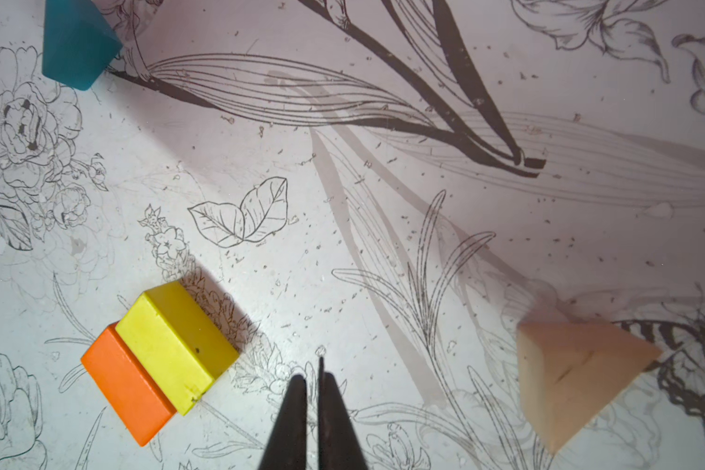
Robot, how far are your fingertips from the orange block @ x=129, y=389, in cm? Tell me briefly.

roughly 13.5 cm

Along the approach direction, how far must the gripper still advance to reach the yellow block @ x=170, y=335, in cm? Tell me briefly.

6.1 cm ahead.

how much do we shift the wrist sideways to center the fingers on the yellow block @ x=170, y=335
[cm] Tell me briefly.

Close to 7.5 cm left.

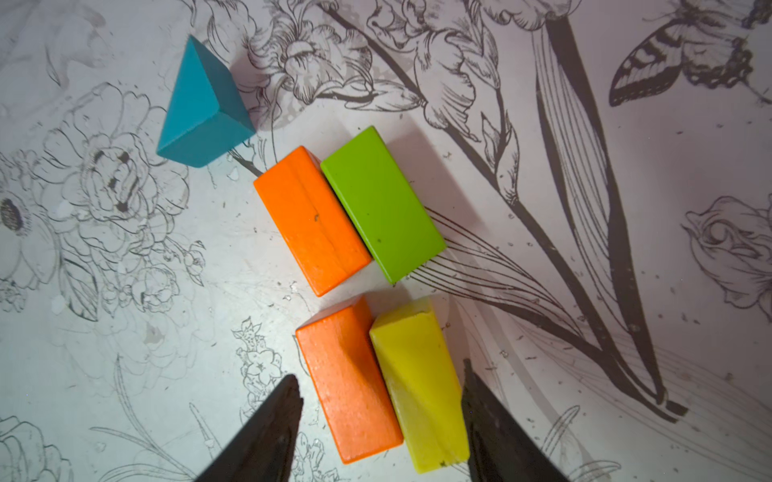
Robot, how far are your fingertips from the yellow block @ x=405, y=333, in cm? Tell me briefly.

roughly 3.0 cm

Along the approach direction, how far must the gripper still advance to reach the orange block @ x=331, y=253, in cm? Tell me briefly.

4.5 cm ahead.

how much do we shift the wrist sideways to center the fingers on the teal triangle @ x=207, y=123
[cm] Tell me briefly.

Close to 8.6 cm left.

